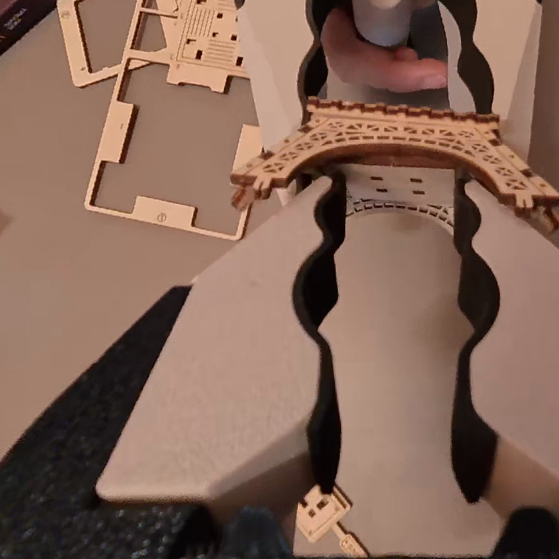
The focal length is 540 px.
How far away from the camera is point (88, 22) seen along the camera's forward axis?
0.329 meters

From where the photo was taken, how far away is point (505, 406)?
0.230 ft

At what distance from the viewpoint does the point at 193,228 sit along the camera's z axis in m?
0.298

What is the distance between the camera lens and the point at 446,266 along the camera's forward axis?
255mm
